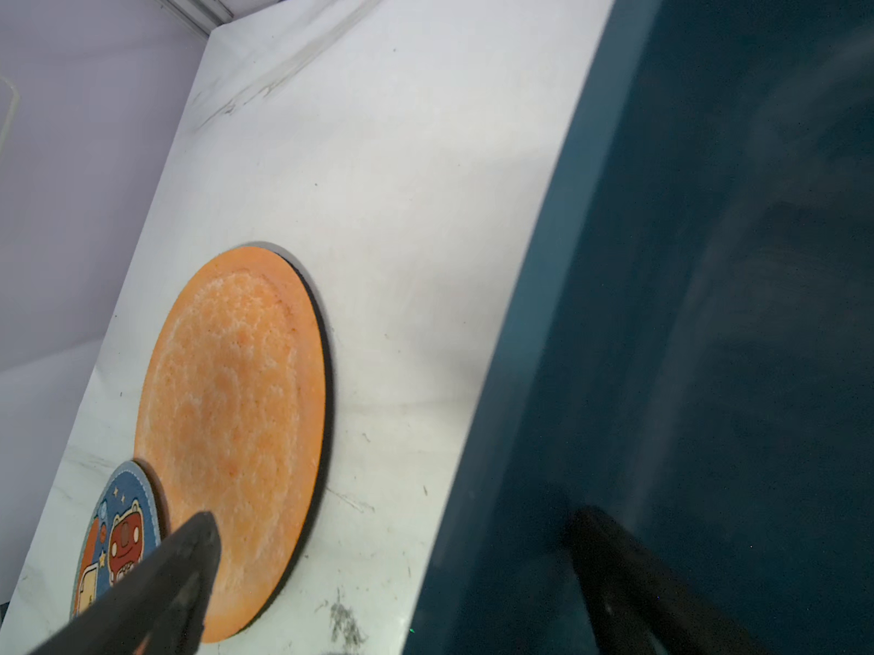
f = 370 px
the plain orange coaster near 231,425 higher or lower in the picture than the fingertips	higher
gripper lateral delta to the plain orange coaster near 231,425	97 mm left
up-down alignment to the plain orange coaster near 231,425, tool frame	61 mm down
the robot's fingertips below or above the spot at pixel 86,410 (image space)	below
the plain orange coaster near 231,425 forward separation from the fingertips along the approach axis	107 mm
